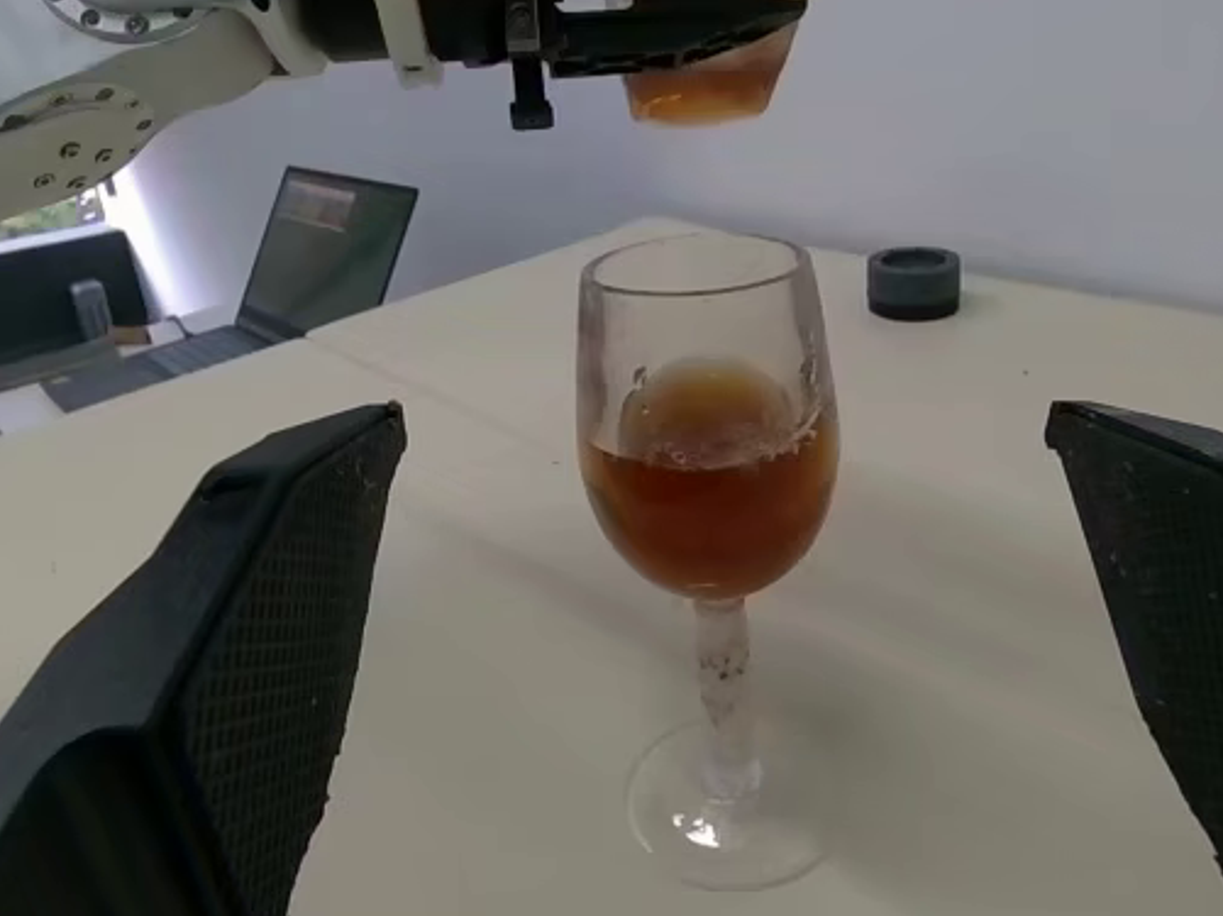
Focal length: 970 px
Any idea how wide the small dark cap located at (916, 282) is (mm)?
60 millimeters

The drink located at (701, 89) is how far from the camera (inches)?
11.2 inches

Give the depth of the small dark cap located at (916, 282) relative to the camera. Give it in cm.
63.6 centimeters

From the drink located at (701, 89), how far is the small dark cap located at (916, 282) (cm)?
39.2 centimeters

